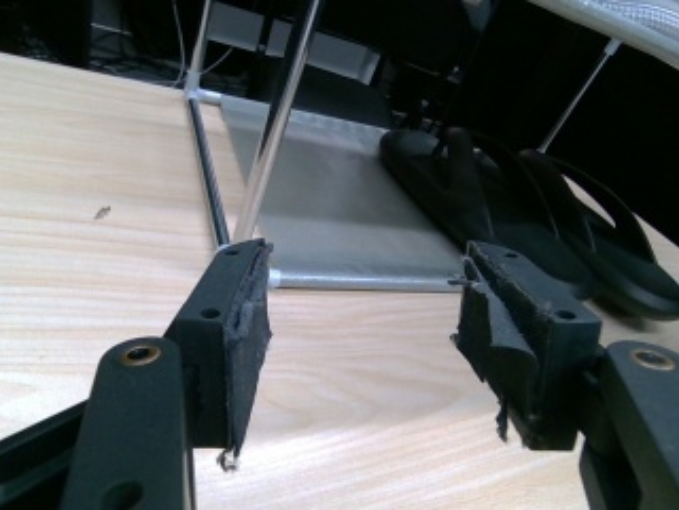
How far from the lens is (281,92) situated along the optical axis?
20.1 centimetres

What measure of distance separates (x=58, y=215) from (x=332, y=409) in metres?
0.190

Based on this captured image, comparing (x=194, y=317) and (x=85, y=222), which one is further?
(x=85, y=222)

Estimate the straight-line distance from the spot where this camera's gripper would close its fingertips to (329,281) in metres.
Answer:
0.178

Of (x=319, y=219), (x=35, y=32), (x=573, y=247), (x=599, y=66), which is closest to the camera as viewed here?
(x=319, y=219)

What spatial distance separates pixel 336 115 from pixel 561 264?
88.3 centimetres

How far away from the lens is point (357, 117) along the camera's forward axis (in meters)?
1.190

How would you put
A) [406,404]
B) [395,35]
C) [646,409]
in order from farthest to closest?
1. [395,35]
2. [406,404]
3. [646,409]

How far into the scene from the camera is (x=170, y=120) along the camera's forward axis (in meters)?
0.397

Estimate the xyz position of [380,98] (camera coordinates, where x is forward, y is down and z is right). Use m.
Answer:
(1.391, -0.470, 0.124)

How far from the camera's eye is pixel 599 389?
0.070 m

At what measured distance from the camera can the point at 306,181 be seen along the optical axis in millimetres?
384

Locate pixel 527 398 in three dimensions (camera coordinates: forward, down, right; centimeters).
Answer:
(7.8, 2.4, 3.1)

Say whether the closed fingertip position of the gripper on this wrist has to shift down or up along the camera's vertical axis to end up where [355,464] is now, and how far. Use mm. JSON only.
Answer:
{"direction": "down", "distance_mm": 86}

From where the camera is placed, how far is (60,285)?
0.225m

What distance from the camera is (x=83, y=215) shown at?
0.879 feet

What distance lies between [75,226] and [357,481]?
206 millimetres

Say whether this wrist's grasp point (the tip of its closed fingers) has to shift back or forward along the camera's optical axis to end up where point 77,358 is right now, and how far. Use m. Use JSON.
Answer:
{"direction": "forward", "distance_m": 0.085}

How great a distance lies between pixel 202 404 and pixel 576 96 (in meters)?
0.652

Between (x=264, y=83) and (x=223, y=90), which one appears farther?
(x=223, y=90)

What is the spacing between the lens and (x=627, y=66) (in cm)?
120.9

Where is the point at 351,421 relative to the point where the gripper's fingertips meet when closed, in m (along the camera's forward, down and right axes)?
(0.108, 0.073, -0.001)

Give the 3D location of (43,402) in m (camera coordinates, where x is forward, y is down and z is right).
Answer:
(0.180, 0.059, -0.118)

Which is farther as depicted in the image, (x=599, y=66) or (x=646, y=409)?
(x=599, y=66)

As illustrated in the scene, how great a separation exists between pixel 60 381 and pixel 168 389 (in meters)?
0.164

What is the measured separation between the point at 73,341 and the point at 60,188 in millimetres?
121

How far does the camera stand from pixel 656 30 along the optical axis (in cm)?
25.5
